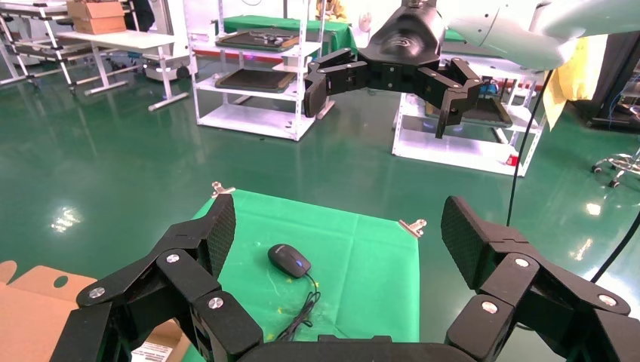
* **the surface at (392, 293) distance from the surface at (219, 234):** 24 inches
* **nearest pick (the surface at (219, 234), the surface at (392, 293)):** the surface at (219, 234)
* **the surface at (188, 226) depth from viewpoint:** 5 inches
